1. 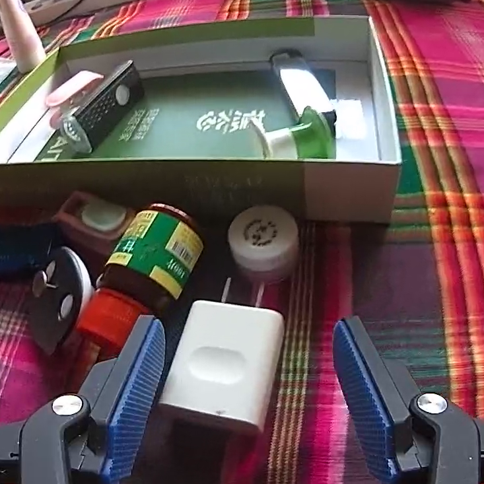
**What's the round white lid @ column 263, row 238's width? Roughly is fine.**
3 centimeters

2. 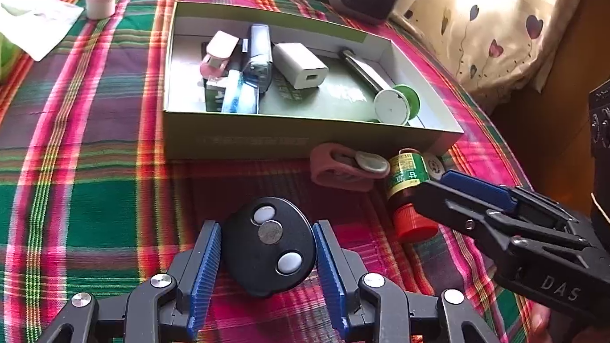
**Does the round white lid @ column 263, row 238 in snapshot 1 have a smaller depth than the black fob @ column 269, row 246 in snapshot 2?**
no

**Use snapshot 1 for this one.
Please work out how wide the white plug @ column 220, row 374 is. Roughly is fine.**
3 centimeters

